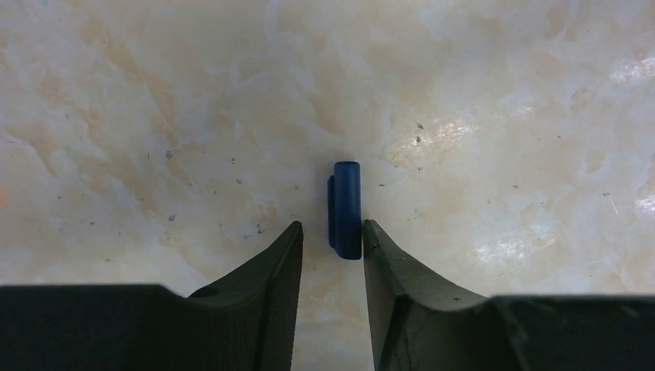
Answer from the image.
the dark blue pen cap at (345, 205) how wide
About 1.4 centimetres across.
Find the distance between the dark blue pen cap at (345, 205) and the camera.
Depth: 14.0 centimetres.
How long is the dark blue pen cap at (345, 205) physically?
My estimate is 4.2 centimetres.
